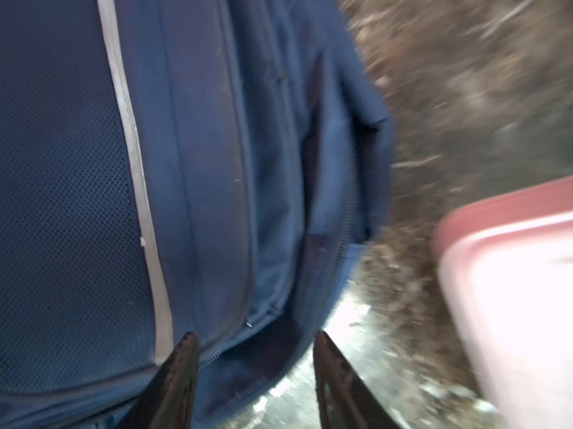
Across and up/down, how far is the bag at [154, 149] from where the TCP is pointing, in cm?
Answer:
left: 4.8 / up: 5.8
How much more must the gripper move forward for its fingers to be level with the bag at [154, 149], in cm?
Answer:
5.8
